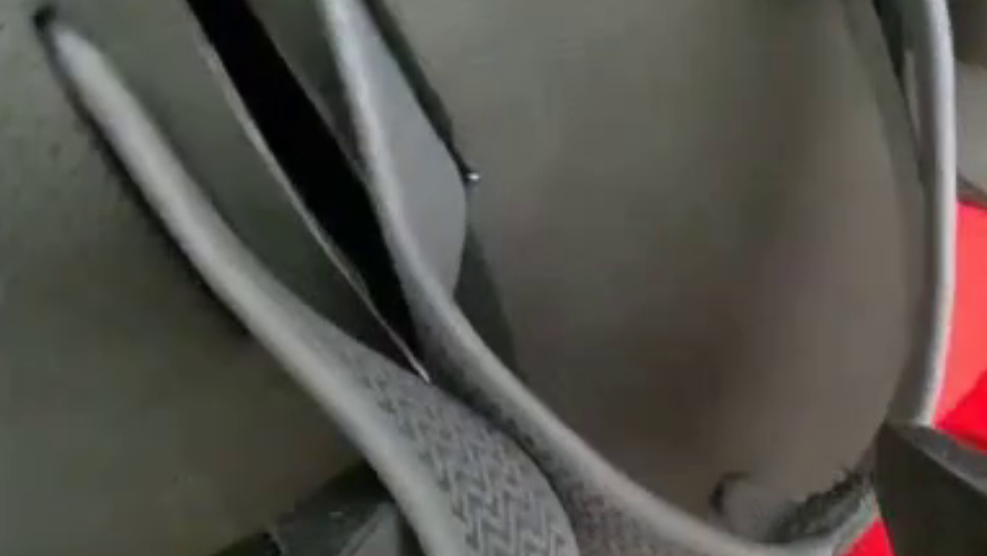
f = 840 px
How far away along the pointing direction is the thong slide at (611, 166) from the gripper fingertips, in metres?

0.038 m forward.

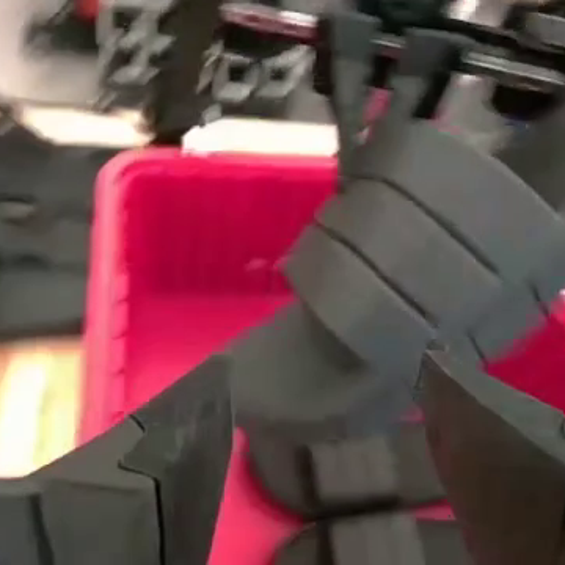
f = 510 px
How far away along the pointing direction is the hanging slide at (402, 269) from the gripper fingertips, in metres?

0.103 m forward.

